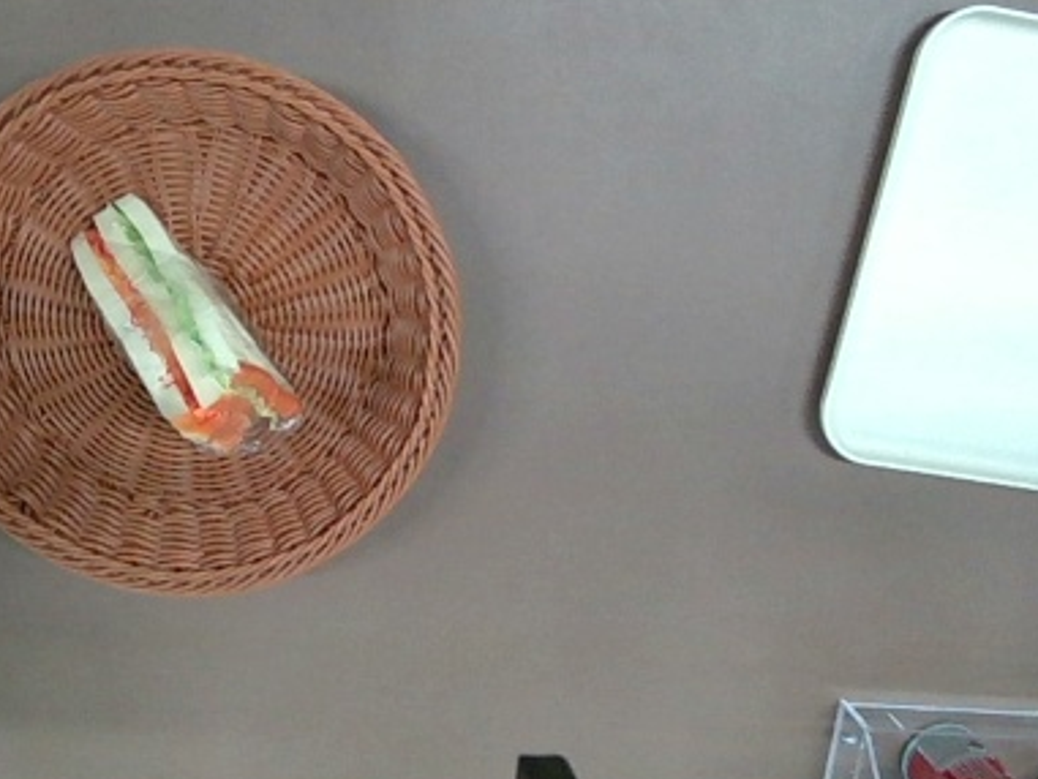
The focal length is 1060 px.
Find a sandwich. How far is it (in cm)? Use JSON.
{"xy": [197, 355], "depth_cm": 50.6}
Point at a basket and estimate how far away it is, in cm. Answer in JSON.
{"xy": [268, 178], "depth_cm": 58.4}
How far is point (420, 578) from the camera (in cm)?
64.9
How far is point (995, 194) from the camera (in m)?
0.602
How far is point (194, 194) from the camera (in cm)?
58.6
